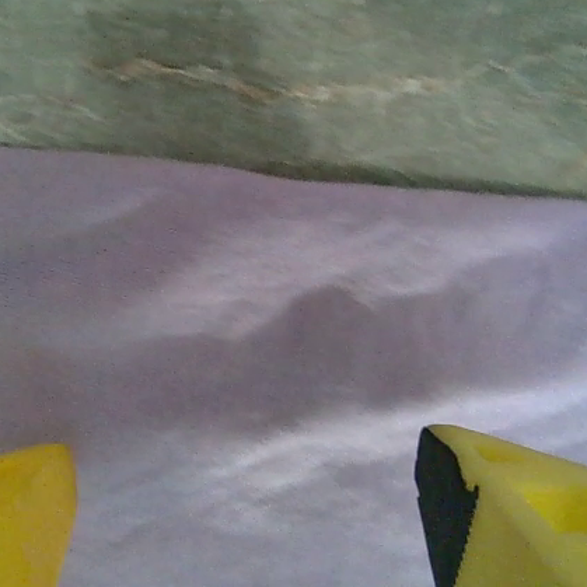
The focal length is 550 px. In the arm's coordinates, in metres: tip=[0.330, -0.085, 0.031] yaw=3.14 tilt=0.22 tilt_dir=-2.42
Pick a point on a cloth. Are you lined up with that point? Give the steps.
Cloth: pixel (241, 342)
Where the gripper would land: (229, 395)
Offset right in the picture ~ 0.002 m
Offset up in the picture ~ 0.012 m
Picture right, in the arm's axes = (cos(yaw), sin(yaw)) = (cos(3.14), sin(3.14)) = (-1.000, 0.002)
Picture up, in the arm's axes = (-sin(yaw), cos(yaw)) = (-0.002, -1.000)
Move = offset right * picture right + offset up * picture up = 0.002 * (-1.000, 0.002) + 0.012 * (-0.002, -1.000) = (-0.002, -0.012) m
Target = tip + move = (0.330, -0.085) + (-0.002, -0.012) = (0.328, -0.097) m
Length of the move = sqrt((-0.002)**2 + (-0.012)**2) = 0.012 m
Lined up (within 0.02 m)? 0.012 < 0.02, so yes
